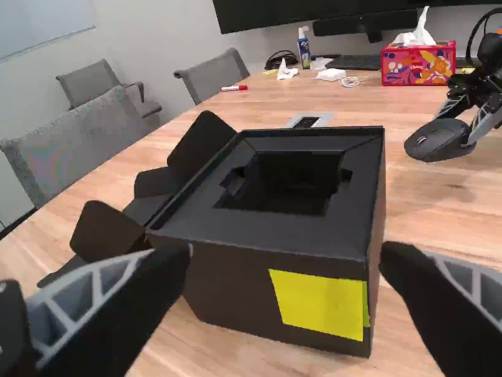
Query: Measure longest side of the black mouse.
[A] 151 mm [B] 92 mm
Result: B
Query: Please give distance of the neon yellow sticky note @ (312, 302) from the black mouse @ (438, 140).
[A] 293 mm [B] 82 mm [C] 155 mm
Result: A
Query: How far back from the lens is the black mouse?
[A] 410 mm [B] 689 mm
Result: A
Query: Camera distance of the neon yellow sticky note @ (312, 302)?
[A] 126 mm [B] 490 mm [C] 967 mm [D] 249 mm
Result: D
